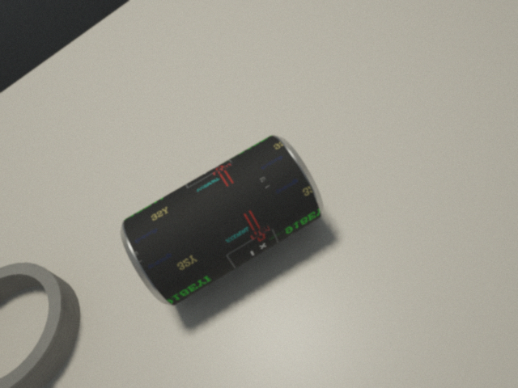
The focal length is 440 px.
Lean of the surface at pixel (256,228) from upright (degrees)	27
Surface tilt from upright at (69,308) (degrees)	0
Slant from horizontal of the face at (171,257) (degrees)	42
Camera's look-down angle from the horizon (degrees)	54
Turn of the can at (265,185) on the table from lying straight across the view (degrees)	28
